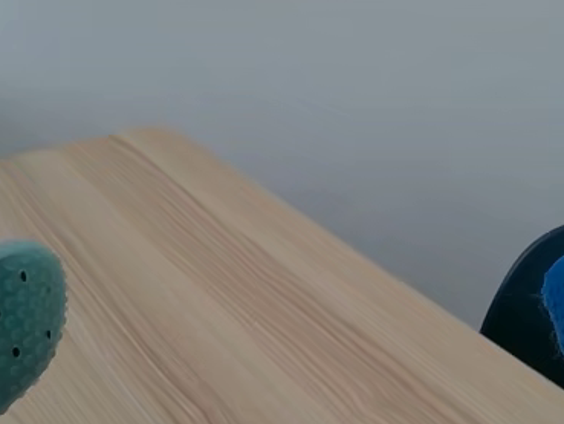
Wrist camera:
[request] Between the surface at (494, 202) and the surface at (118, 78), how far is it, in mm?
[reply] approx. 673 millimetres
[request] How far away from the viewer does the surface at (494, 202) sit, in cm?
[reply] approx. 103.1 centimetres
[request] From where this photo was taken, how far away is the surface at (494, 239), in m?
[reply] approx. 1.063 metres
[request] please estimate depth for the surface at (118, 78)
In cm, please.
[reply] approx. 104.4 centimetres
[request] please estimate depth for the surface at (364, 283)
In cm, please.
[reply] approx. 52.8 centimetres
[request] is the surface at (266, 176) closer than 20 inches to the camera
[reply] no
